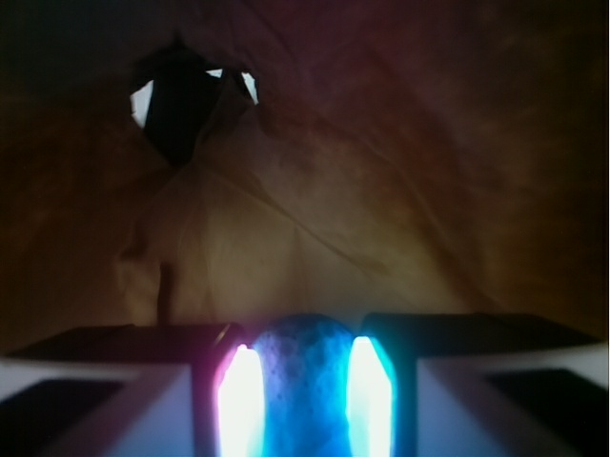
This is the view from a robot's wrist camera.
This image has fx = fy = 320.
The distance between the lens and the surface at (x=45, y=255) is 91 mm.
The distance between the lens and the surface at (x=315, y=168) is 99 mm.
The distance between the lens and the surface at (x=286, y=216) is 107 mm.
The distance between the lens and the surface at (x=332, y=213) is 105 mm.
The distance between the lens and the surface at (x=148, y=96) is 92 mm.
The distance between the lens and the surface at (x=218, y=223) is 104 mm.
Looking through the camera, the surface at (x=328, y=265) is about 109 mm away.
A straight line from the surface at (x=315, y=168) to the surface at (x=218, y=223) would be 36 mm long.
